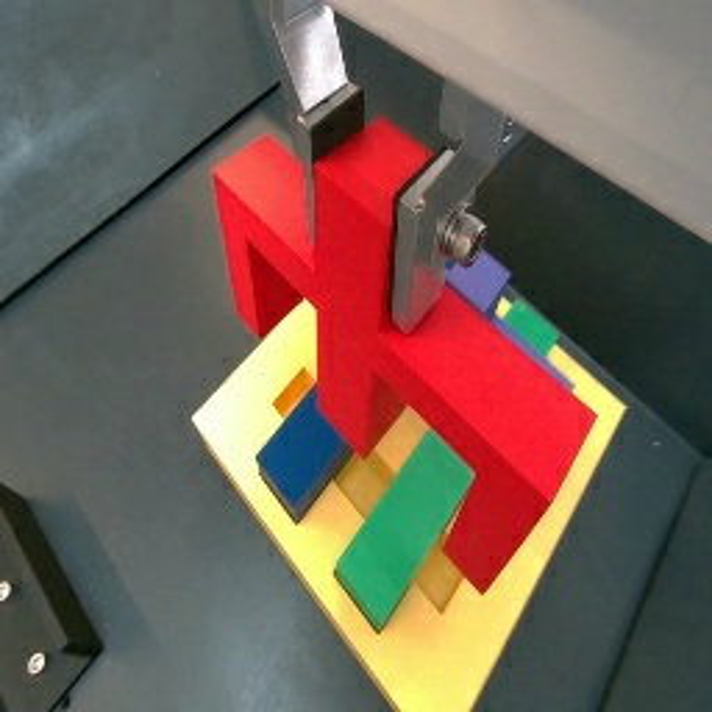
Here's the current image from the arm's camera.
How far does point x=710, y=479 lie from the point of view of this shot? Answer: 34.9 centimeters
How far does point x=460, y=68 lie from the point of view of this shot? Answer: 7.8 centimeters
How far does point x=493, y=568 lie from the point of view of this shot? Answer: 15.6 centimeters
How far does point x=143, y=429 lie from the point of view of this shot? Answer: 37.0 centimeters
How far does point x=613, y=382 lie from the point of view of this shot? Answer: 39.8 centimeters
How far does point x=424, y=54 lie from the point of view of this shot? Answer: 8.2 centimeters
